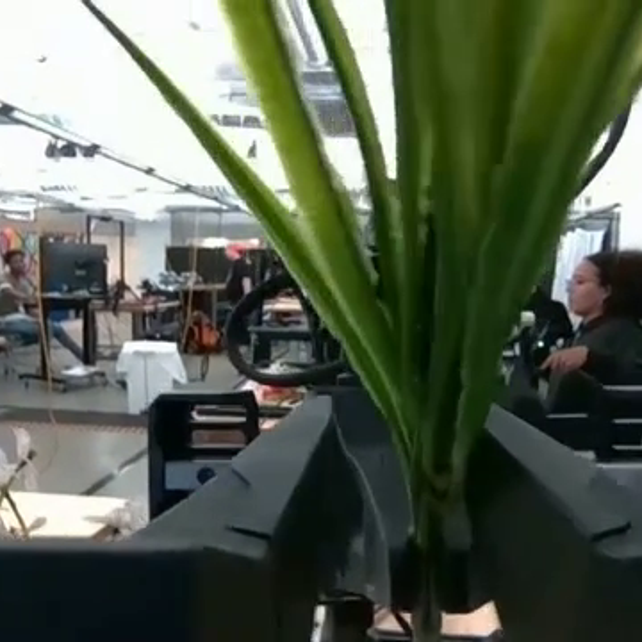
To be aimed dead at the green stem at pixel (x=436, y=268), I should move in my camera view up.
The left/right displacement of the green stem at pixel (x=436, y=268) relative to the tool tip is 0.1 inches right.
